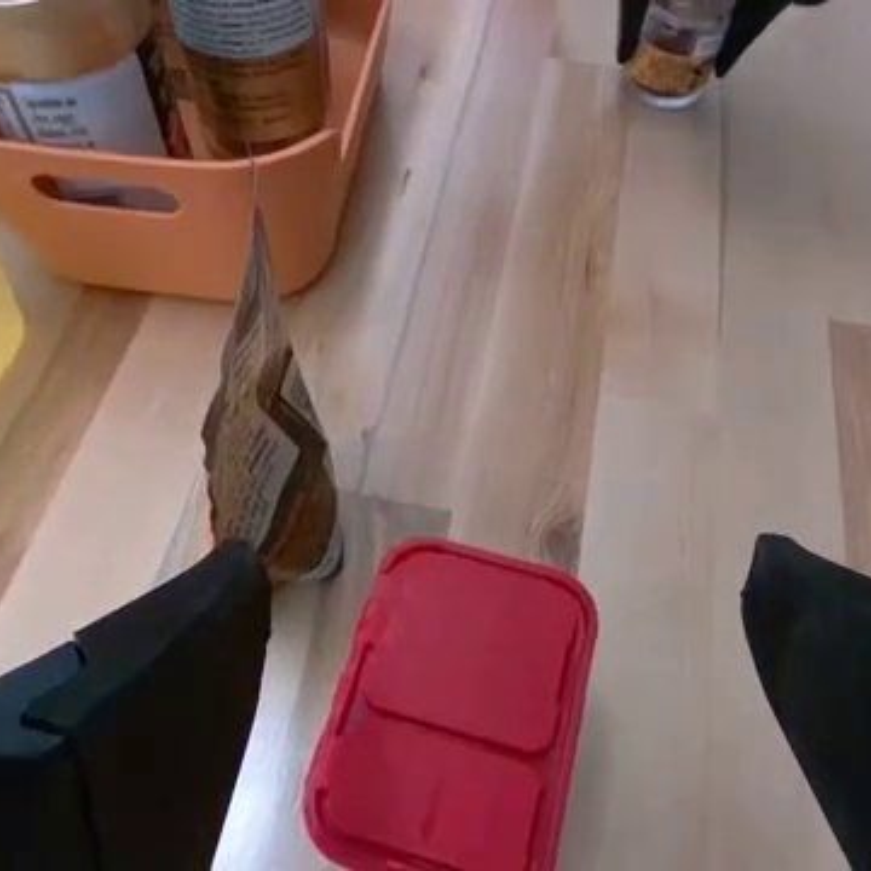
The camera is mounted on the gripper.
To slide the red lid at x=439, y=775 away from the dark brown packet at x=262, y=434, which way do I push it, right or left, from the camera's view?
right
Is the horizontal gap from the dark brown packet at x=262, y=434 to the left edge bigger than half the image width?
no
